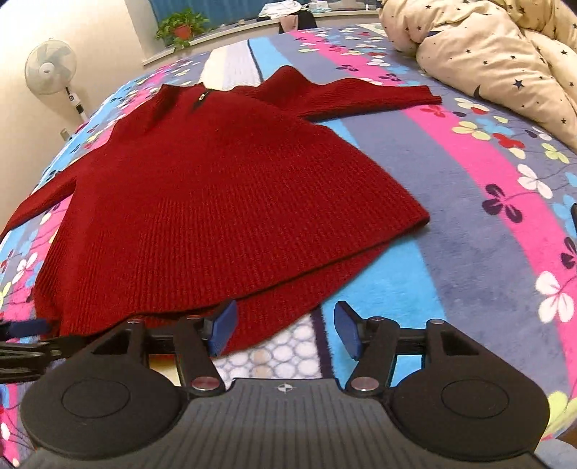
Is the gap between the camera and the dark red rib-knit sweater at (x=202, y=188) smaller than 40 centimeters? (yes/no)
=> Yes.
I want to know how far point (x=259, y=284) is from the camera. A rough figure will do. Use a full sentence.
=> Relative to the camera, point (x=259, y=284) sits at a depth of 22 centimeters.
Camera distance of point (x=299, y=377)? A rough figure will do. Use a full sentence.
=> From the viewpoint of this photo, point (x=299, y=377) is 18 centimeters away.
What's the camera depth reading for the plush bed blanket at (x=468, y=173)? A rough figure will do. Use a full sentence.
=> Measured from the camera, the plush bed blanket at (x=468, y=173) is 28 centimeters away.
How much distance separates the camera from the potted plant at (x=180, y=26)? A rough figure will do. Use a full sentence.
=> Seen from the camera, the potted plant at (x=180, y=26) lies at a depth of 145 centimeters.
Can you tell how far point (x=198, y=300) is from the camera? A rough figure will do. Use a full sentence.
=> Along the camera's viewing axis, point (x=198, y=300) is 22 centimeters out.
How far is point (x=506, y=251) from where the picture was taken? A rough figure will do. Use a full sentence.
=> Looking through the camera, point (x=506, y=251) is about 21 centimeters away.
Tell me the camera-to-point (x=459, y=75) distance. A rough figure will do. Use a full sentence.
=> The distance from the camera to point (x=459, y=75) is 43 centimeters.
